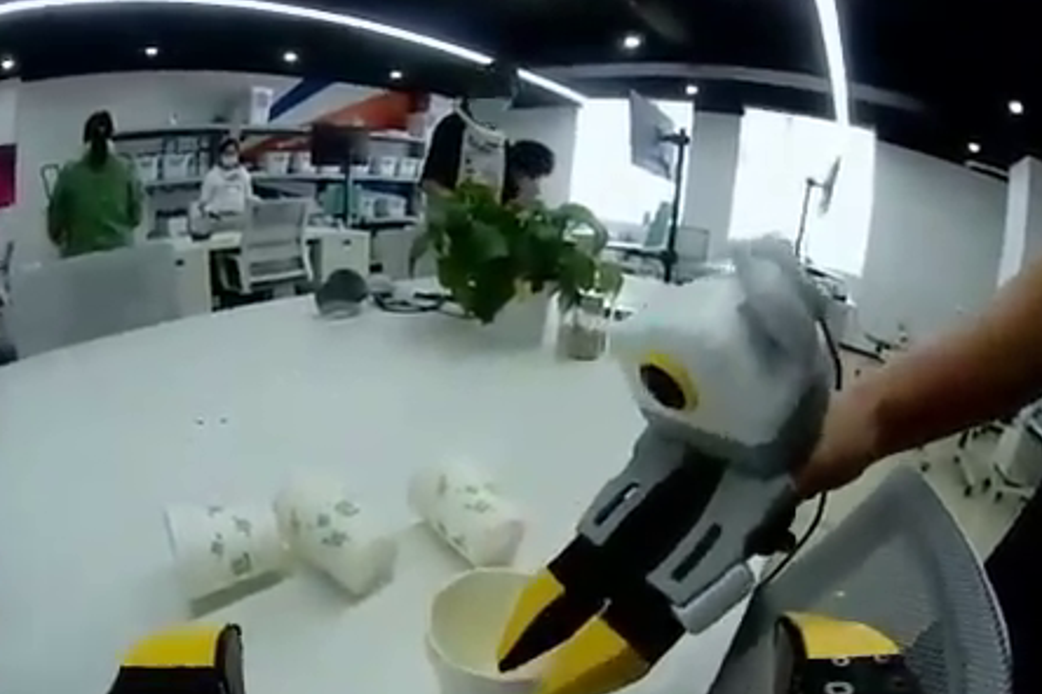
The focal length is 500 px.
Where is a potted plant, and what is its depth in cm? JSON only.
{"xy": [508, 256], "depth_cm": 81.5}
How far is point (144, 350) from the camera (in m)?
0.767
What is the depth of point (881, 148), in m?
3.781
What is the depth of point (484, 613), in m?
0.241
